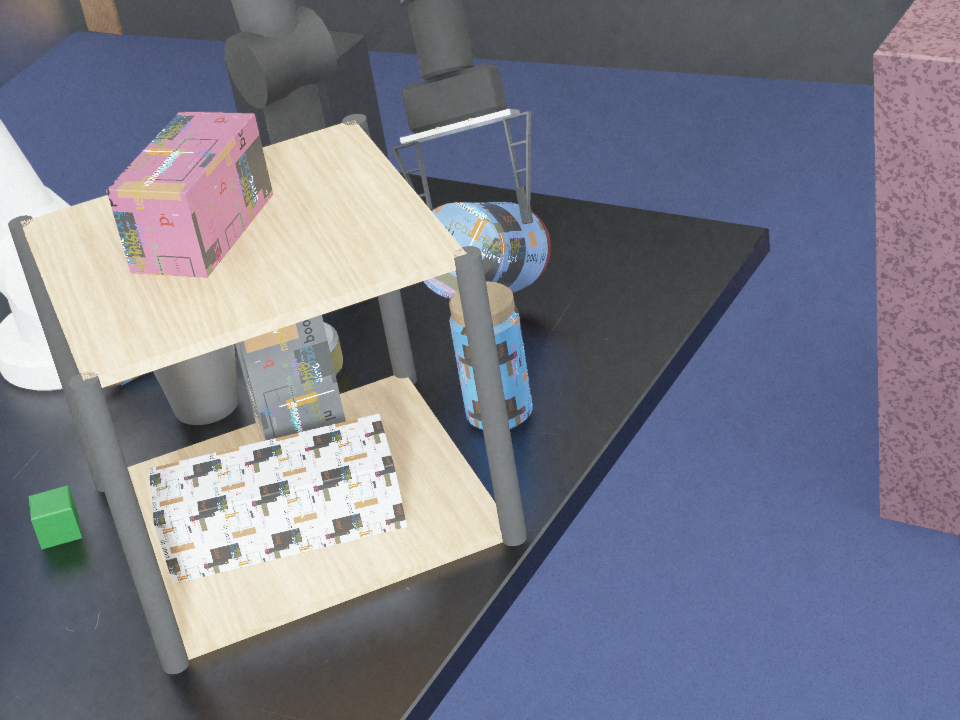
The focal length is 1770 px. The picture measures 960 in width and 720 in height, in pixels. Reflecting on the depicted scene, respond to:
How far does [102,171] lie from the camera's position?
166.75 inches

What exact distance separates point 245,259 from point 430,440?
30.2 cm

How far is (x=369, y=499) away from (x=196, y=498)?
0.461ft

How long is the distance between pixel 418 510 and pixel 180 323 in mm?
308

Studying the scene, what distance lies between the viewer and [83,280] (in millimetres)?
1356

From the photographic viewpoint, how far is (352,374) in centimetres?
169.5

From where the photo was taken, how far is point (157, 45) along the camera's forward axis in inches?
189.54

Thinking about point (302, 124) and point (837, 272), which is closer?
point (302, 124)

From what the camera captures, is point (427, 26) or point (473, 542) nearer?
point (473, 542)

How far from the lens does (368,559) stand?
1453mm

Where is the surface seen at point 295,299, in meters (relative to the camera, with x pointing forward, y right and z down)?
(1.290, -0.134, -0.044)

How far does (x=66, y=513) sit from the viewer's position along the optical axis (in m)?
1.526

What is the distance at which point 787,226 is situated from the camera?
11.819ft

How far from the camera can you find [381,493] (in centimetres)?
145.4

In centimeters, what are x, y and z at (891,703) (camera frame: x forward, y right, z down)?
(251.3, 58.3, 48.7)

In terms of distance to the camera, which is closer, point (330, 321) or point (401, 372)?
point (401, 372)

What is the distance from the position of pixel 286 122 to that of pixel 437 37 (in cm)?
27.4
